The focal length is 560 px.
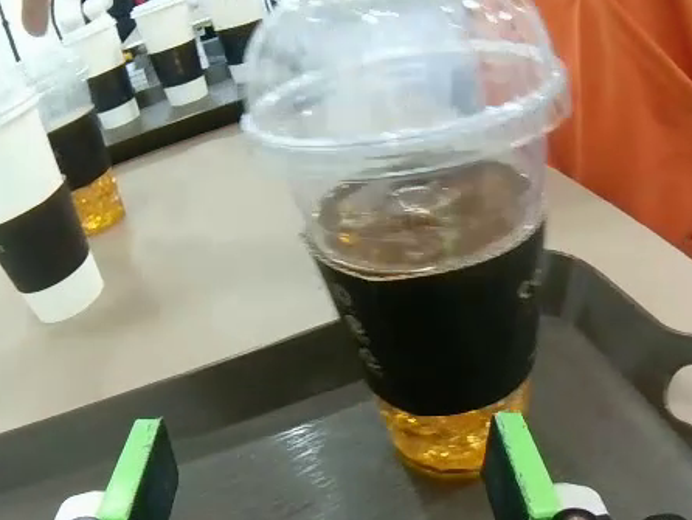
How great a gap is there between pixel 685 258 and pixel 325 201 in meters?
0.258

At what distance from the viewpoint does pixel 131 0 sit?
346.2cm

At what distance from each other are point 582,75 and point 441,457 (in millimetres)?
343

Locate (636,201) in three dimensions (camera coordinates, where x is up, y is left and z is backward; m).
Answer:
(0.051, -0.247, -0.433)

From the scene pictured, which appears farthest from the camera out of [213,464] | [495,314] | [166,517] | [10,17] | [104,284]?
[10,17]

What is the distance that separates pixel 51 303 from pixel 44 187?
88 mm

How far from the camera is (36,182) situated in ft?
1.110

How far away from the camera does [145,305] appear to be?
1.237 ft

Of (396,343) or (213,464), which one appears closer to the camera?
(396,343)

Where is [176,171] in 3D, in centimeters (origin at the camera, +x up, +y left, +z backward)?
(9.7, 18.4, -58.9)

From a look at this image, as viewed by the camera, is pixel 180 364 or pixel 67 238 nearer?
pixel 180 364

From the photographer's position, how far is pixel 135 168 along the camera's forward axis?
2.078 ft

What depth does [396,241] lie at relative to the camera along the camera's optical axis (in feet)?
0.467

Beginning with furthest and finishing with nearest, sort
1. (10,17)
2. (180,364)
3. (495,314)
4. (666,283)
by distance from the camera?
(10,17) > (180,364) > (666,283) > (495,314)

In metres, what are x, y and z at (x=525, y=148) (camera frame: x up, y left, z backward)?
(0.028, -0.044, -0.133)

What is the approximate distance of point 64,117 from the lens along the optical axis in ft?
1.438

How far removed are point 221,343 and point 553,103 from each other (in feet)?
0.814

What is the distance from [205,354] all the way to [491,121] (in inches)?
9.59

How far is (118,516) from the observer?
94mm

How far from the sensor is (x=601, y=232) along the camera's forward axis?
1.103 feet

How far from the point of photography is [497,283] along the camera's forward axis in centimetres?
15.1

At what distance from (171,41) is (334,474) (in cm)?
71.2
